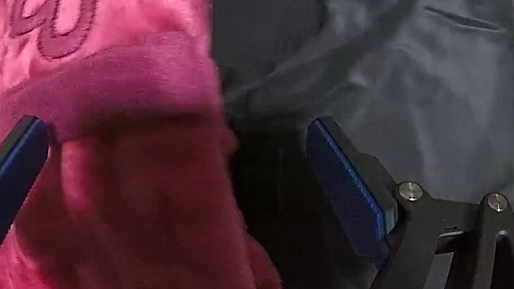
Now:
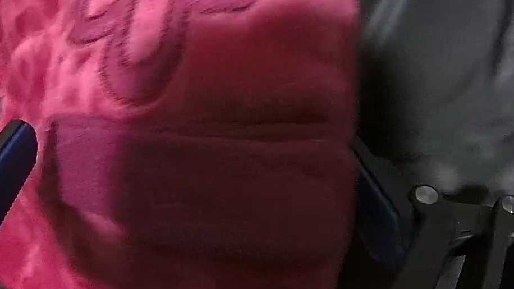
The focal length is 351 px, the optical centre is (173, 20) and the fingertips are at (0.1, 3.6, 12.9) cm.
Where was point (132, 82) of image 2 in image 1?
[61, 45]
